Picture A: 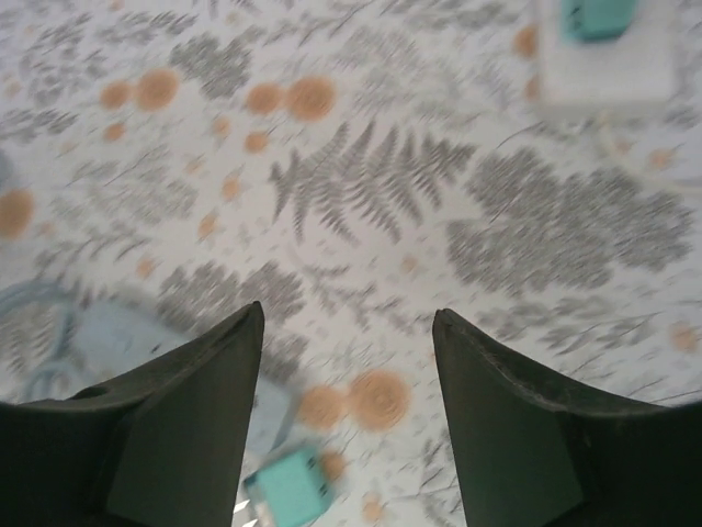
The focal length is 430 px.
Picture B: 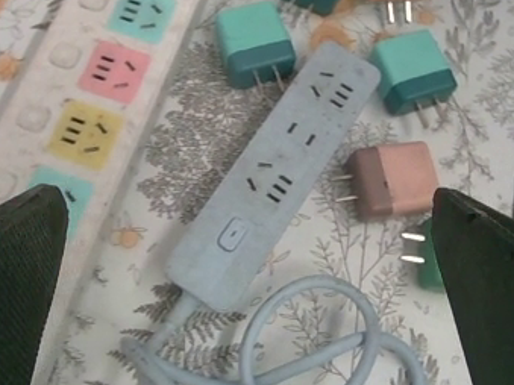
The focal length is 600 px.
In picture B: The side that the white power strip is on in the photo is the left.
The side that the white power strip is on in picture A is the right.
